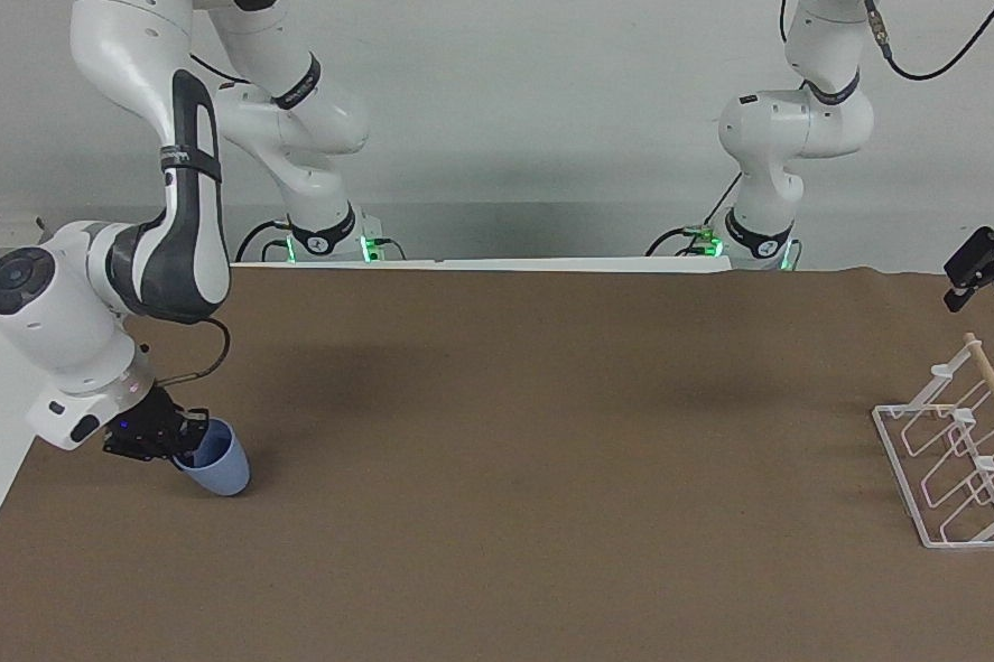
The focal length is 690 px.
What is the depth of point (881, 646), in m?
0.86
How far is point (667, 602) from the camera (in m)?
0.90
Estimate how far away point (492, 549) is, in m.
0.93
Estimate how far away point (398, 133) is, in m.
1.70
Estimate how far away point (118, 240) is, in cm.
69.1
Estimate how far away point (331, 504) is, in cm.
96.5
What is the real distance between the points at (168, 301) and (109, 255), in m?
0.07
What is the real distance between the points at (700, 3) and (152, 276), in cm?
130.8
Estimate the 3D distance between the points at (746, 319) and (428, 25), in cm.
95.4
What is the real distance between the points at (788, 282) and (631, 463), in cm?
48.3
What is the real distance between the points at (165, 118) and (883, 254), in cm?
200.3
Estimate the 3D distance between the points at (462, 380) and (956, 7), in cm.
135.9
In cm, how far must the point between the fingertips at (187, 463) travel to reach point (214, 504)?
7.4
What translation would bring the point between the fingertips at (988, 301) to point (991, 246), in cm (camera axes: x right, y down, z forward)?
-6.1, -3.7, -9.5
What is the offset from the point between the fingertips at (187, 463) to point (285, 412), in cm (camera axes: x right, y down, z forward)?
8.5, -6.6, 12.8
